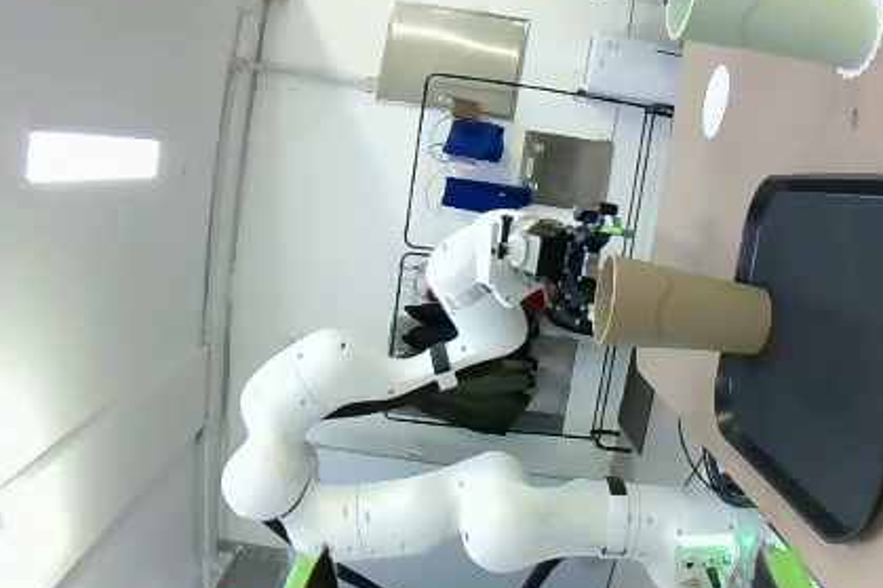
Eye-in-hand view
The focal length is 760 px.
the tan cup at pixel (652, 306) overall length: 6.6 in
